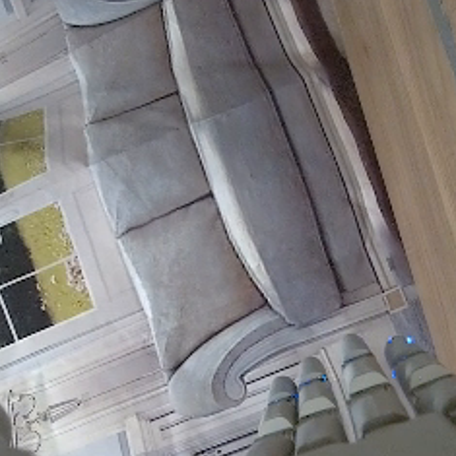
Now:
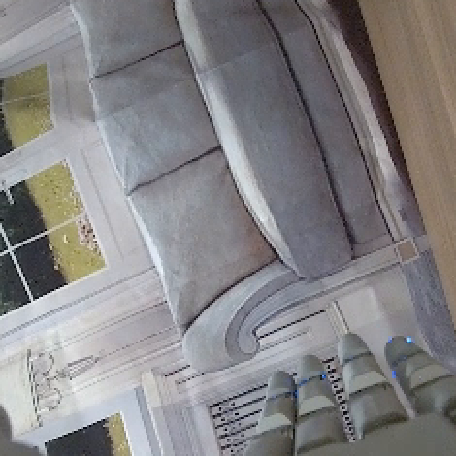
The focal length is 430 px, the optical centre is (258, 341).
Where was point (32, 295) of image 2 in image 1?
[16, 336]
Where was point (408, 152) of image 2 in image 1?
[396, 205]
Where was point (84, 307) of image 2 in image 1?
[70, 348]
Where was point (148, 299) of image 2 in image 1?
[135, 342]
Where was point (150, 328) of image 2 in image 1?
[136, 372]
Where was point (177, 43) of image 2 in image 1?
[172, 94]
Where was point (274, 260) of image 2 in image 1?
[263, 306]
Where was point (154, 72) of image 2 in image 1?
[148, 120]
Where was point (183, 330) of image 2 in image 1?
[169, 374]
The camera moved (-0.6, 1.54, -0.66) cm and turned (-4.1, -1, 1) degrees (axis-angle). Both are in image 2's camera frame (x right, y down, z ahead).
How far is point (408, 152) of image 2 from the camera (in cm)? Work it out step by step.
In image 1: (396, 205)
Lens distortion: small, but non-square pixels can throw off triangulation
Depth ≈ 52.9 cm
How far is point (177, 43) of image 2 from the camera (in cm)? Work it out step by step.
In image 1: (172, 94)
Lens distortion: small, but non-square pixels can throw off triangulation
Depth ≈ 63.3 cm
